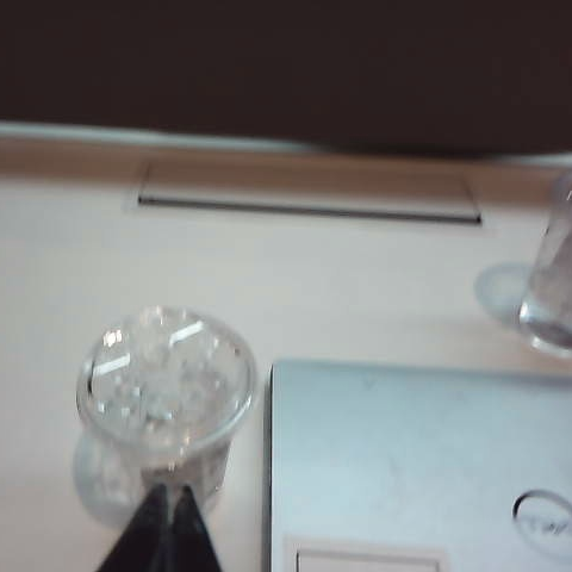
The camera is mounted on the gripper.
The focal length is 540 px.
The breadth of the coffee cup at (166, 395) is about 3.4 inches.
Relative to the camera, the silver Dell laptop at (406, 466) sits at a depth of 13.6 inches.
The straight-line distance between the silver Dell laptop at (406, 466) and the coffee cup at (166, 395) is 6.8 inches.
